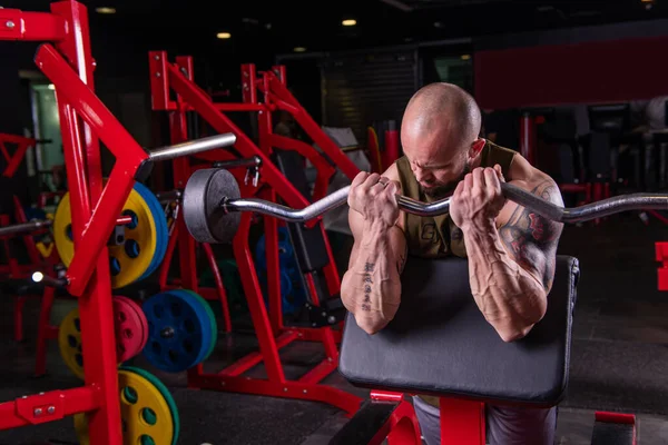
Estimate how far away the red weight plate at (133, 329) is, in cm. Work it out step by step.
Edges: (120, 295), (125, 361)
Physical size ~ 18.6 cm
Size in pixels = sqrt((125 - 120)**2 + (361 - 295)**2) = 66 px
Focal length ~ 670 px
Depth = focal length * physical size / size in pixels = 670 * 18.6 / 66 = 188.8 cm
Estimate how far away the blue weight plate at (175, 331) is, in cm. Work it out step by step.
Edges: (178, 289), (178, 372)
Physical size ~ 29.4 cm
Size in pixels = 372 - 289 = 83 px
Depth = focal length * physical size / size in pixels = 670 * 29.4 / 83 = 237.3 cm
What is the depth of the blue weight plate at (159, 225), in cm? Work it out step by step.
Edges: (139, 182), (145, 278)
Physical size ~ 26.6 cm
Size in pixels = sqrt((145 - 139)**2 + (278 - 182)**2) = 96 px
Depth = focal length * physical size / size in pixels = 670 * 26.6 / 96 = 185.6 cm
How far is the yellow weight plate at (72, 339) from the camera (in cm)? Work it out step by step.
Edges: (74, 308), (79, 378)
Physical size ~ 22.6 cm
Size in pixels = sqrt((79 - 74)**2 + (378 - 308)**2) = 70 px
Depth = focal length * physical size / size in pixels = 670 * 22.6 / 70 = 216.3 cm
